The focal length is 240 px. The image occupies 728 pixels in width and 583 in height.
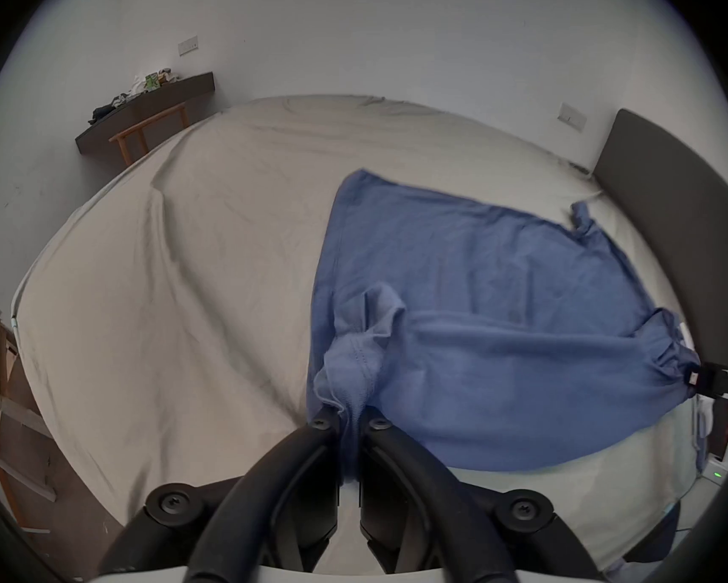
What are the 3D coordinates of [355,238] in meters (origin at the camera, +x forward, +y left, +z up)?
(0.281, 0.010, 0.063)

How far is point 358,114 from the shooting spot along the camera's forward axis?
0.69 m

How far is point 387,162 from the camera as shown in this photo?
430 millimetres

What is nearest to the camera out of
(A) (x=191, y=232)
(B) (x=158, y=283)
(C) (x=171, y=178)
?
(B) (x=158, y=283)

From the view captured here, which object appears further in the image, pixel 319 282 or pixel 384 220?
pixel 384 220

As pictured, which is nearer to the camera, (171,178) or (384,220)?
(384,220)

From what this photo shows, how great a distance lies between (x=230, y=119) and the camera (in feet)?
2.29

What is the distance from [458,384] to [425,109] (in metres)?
1.17

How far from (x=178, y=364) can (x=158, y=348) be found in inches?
1.27

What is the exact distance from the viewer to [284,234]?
0.28 metres

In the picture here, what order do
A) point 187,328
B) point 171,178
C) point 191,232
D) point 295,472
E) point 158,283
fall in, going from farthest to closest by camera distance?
point 171,178, point 191,232, point 158,283, point 187,328, point 295,472

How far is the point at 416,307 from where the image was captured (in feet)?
0.72

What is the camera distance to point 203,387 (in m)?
0.16

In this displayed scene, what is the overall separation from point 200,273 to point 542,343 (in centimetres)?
38.0

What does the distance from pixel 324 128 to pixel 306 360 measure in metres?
0.62

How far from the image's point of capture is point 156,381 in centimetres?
15.4

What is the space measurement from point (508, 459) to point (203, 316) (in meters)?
0.31

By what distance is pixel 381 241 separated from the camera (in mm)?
281

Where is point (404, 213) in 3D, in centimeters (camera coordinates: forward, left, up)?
(32.1, -5.7, 10.8)

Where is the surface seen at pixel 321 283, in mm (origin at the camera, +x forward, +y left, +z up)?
(237, 42, 8)

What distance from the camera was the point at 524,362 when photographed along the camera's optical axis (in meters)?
0.20

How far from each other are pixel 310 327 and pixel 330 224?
0.14 metres

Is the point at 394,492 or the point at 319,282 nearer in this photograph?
the point at 394,492
